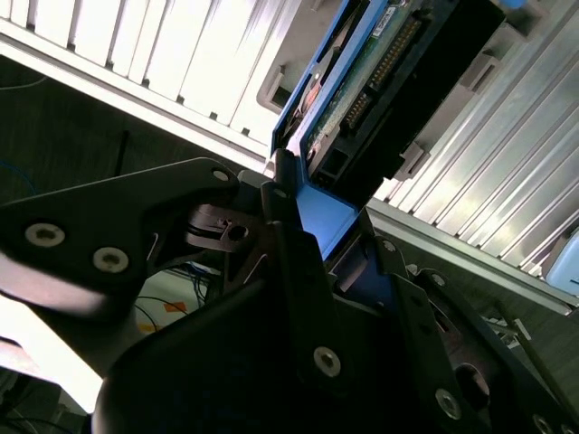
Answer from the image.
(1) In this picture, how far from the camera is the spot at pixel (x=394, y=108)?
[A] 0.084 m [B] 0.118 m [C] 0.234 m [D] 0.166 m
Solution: B
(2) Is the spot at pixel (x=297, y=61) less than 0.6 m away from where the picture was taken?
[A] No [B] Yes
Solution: B
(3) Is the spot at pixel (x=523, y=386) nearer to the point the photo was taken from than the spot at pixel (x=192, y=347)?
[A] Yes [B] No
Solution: B
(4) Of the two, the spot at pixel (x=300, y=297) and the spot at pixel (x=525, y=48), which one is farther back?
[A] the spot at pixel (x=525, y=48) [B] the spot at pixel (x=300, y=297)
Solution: A
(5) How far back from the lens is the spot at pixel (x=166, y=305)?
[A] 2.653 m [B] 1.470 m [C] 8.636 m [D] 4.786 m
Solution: B
